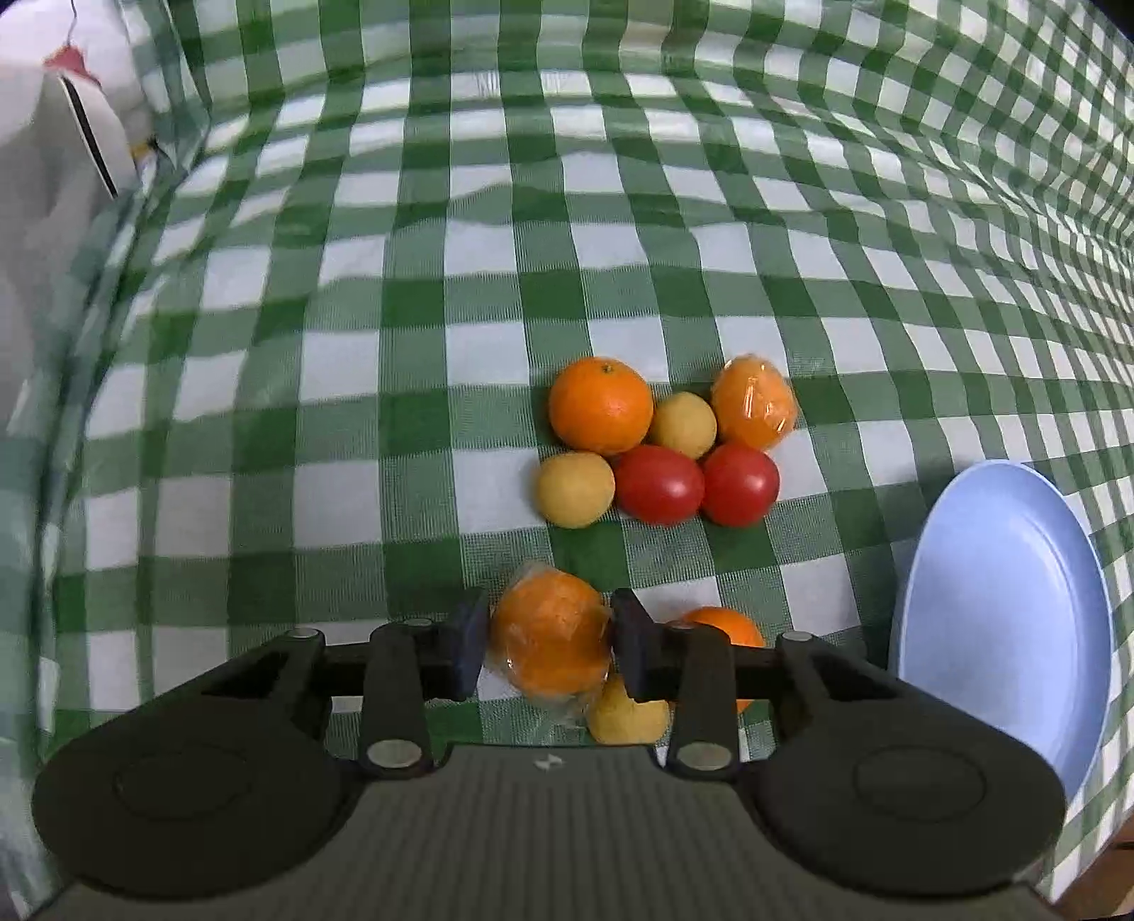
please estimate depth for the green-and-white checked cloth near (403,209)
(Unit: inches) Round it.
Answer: 9 inches
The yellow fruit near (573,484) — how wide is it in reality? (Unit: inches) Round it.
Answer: 1 inch
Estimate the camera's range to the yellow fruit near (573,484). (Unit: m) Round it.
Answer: 0.18 metres
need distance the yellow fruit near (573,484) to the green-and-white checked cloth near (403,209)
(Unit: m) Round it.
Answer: 0.17 metres
